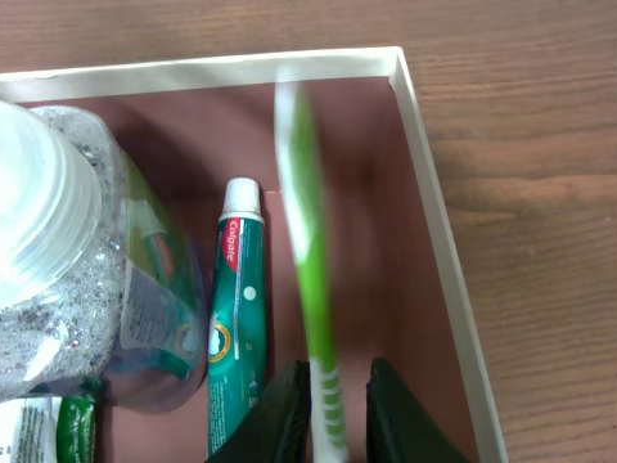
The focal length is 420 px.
* **the white cap at (7, 184) gripper-relative location:** Left by 5.7 cm, up by 4.7 cm, back by 0.0 cm.
